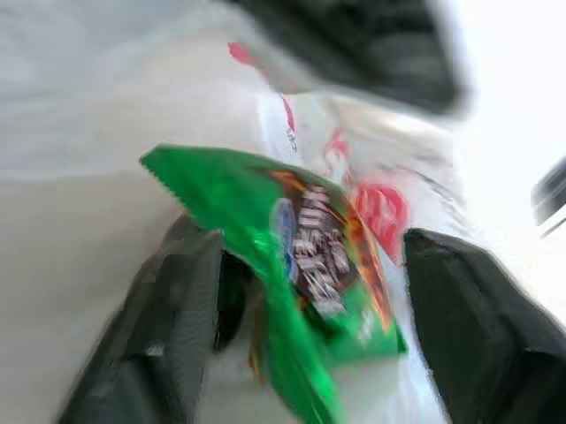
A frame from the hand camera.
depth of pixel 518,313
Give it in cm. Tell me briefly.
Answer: 6.2 cm, roughly.
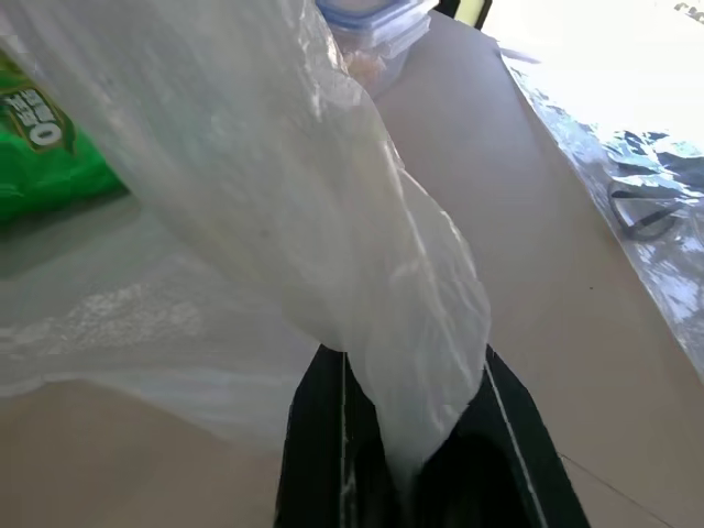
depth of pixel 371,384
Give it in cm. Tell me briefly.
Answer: 6.4 cm, roughly.
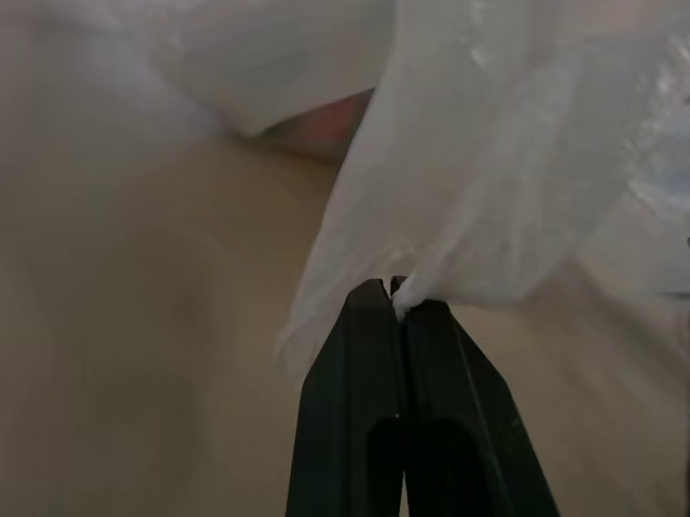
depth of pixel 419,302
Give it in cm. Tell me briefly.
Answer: 7.7 cm, roughly.
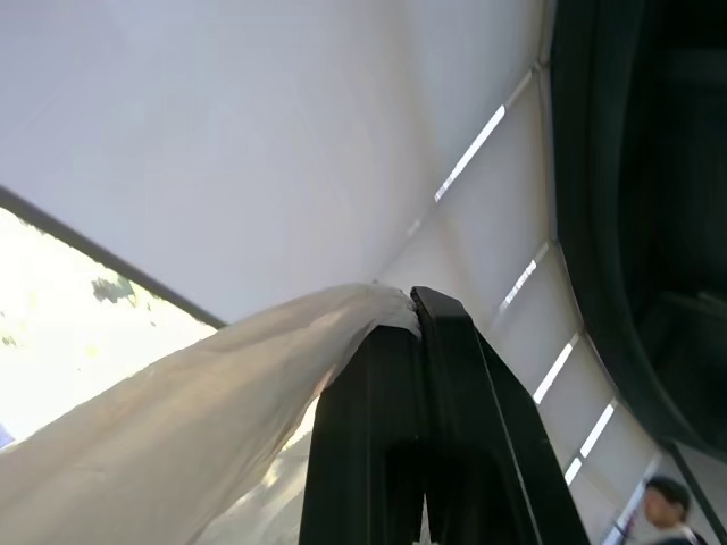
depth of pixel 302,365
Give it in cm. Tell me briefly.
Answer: 7.6 cm, roughly.
